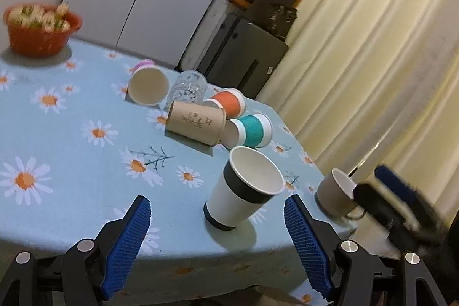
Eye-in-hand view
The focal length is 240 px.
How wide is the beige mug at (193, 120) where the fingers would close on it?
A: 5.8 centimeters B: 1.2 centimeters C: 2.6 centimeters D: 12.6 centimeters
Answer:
A
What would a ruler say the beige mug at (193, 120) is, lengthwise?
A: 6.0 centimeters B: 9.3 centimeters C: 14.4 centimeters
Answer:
B
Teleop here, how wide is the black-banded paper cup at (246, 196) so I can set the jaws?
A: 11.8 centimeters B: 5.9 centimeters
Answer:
B
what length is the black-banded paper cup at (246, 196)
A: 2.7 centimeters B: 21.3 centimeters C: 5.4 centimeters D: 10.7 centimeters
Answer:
D
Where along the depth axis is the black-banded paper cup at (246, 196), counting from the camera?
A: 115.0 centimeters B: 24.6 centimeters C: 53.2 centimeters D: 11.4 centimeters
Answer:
B
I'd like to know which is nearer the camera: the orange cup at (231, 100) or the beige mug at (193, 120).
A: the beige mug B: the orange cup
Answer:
A
